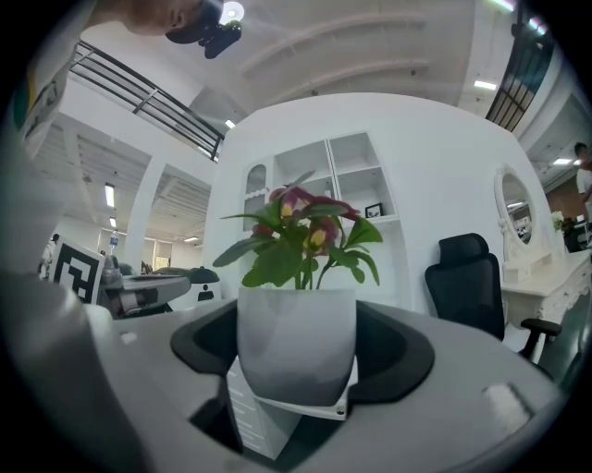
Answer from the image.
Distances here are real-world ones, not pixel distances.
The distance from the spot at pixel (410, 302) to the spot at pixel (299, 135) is 164 cm.
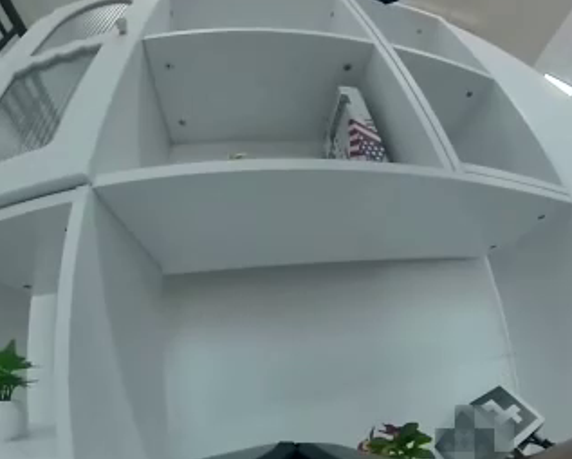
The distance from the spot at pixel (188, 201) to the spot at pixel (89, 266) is 12 cm.
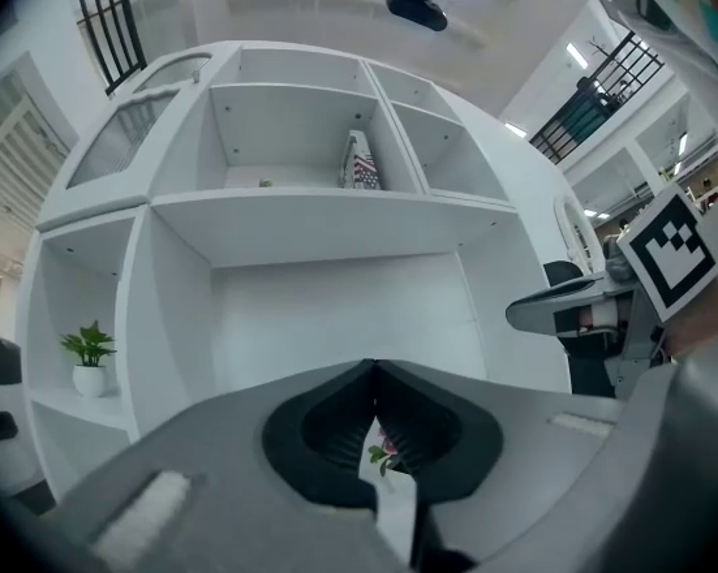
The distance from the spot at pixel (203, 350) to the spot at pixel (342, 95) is 60 cm.
